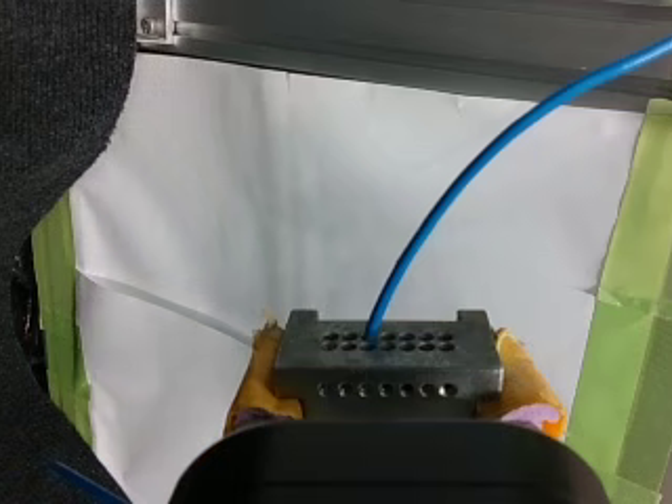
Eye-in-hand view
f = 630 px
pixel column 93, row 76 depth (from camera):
0.379 m
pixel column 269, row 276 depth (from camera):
0.414 m
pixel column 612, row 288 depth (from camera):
0.300 m
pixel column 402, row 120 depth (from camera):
0.334 m
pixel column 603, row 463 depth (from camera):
0.325 m
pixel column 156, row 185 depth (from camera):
0.441 m
